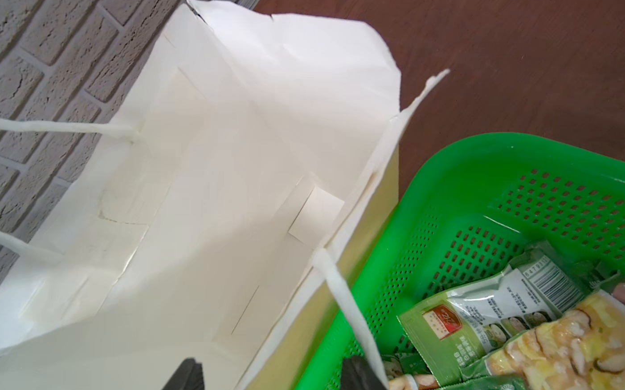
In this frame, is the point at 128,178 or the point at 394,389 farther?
the point at 394,389

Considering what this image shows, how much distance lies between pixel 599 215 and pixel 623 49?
20.0 cm

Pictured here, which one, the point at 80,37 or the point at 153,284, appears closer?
the point at 153,284

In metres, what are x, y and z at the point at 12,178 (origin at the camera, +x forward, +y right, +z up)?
(0.422, -0.478, 0.026)

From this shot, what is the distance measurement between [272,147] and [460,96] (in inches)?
9.14

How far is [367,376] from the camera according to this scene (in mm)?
84

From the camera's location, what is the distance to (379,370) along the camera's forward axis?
0.128 m

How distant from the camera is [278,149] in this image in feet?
1.020

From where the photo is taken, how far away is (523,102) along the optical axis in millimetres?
357

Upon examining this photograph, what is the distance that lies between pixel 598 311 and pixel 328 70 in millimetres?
260

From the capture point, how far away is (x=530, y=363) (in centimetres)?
24.8

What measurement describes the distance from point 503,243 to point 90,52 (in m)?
0.594

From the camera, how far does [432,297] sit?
0.292 meters

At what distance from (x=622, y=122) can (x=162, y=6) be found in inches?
23.98

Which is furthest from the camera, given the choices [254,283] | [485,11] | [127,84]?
[127,84]

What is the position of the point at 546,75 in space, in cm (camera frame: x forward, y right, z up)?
(35.9, 24.7, 11.9)

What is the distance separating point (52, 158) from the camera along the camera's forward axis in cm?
45.6

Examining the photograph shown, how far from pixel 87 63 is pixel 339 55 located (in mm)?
479

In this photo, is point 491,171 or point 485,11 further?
point 485,11

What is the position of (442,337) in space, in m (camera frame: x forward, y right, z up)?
(0.274, 0.111, -0.117)

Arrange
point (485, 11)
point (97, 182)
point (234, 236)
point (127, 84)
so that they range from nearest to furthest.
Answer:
point (97, 182) → point (234, 236) → point (485, 11) → point (127, 84)

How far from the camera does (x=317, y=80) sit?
175 millimetres

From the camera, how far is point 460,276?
0.316 metres
